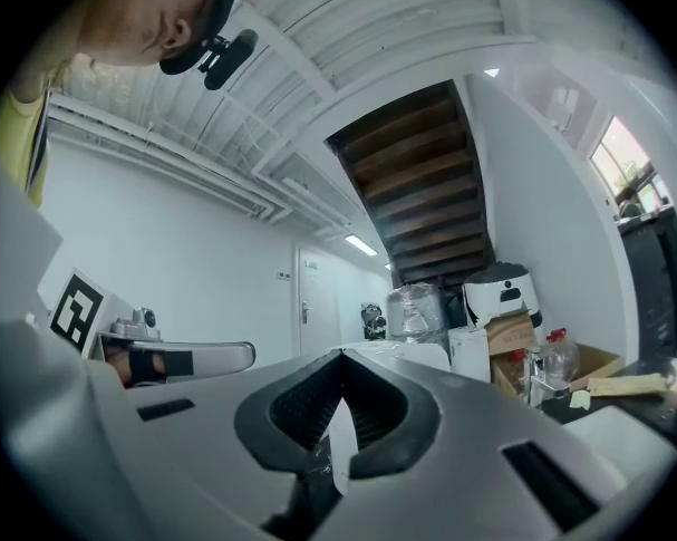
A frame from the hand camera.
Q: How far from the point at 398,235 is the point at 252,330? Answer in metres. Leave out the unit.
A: 2.18
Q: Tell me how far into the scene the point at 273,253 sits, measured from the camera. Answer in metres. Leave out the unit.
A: 2.38
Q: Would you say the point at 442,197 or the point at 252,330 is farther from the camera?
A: point at 252,330
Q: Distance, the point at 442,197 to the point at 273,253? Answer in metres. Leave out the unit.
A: 2.28
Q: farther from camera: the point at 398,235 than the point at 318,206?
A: Nope.
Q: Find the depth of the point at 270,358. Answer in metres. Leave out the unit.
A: 1.96
